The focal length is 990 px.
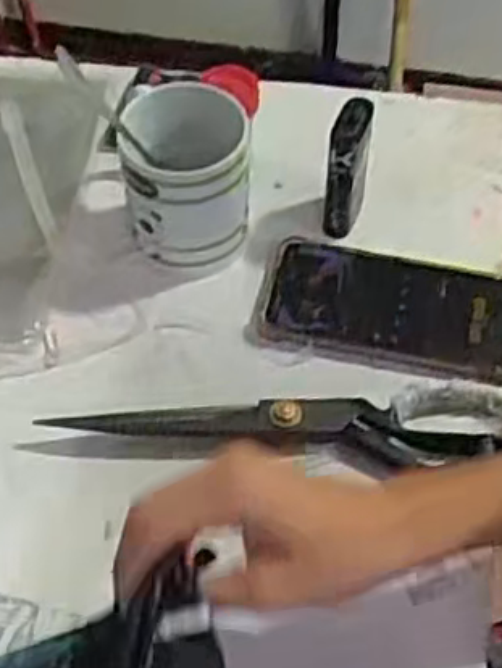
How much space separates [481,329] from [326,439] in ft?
0.41

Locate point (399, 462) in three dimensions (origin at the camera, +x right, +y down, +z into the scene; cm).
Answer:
(8.5, 7.4, 57.3)

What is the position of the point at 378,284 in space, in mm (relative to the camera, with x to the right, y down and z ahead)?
(81, -31, 647)

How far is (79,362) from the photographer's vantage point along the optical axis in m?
0.62

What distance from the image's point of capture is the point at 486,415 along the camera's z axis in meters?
0.59

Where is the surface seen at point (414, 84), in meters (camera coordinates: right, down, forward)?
(0.295, -0.453, 1.886)

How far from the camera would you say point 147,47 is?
2268mm

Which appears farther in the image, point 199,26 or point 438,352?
point 199,26

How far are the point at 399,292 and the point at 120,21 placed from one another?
1489mm

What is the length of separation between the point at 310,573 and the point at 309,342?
22.5cm

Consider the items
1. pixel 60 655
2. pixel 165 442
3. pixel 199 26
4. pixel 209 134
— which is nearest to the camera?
pixel 60 655

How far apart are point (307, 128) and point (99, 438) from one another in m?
0.28

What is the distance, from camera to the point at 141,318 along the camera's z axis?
641mm

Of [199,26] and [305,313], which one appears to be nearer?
[305,313]

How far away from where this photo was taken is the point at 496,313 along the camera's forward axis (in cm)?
62.9

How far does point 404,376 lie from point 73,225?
25.5 centimetres

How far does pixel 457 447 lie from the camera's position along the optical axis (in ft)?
1.90

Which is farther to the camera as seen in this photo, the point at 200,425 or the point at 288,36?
the point at 288,36

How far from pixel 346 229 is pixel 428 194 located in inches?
2.70

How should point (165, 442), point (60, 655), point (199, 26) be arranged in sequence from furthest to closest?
point (199, 26), point (165, 442), point (60, 655)

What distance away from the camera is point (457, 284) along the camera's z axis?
0.65 meters

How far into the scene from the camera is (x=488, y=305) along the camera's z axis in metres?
0.64

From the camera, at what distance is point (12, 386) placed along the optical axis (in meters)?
0.61
